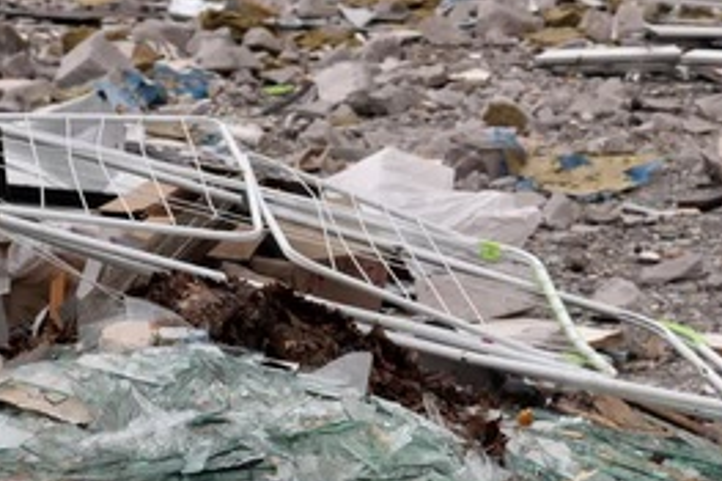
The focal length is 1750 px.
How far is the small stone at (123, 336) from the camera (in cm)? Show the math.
Opposite edges: (98, 336), (156, 336)
Actual size ≈ 13.5 cm
Size in pixels = 156 - 98 = 58 px
Depth = focal length · actual size / size in pixels = 1750 · 13.5 / 58 = 407.3 cm
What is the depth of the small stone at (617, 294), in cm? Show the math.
Opposite edges: (597, 287), (641, 298)
Actual size ≈ 17.0 cm
Size in pixels = √((641 - 597)² + (298 - 287)²) = 45 px
Depth = focal length · actual size / size in pixels = 1750 · 17.0 / 45 = 661.1 cm
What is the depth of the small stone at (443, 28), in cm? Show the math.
Opposite edges: (418, 28), (467, 35)
Actual size ≈ 30.4 cm
Size in pixels = √((467 - 418)² + (35 - 28)²) = 49 px
Depth = focal length · actual size / size in pixels = 1750 · 30.4 / 49 = 1085.7 cm
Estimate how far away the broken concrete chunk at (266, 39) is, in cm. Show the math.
Opposite edges: (241, 39), (284, 44)
Actual size ≈ 26.3 cm
Size in pixels = √((284 - 241)² + (44 - 39)²) = 43 px
Depth = focal length · actual size / size in pixels = 1750 · 26.3 / 43 = 1070.3 cm
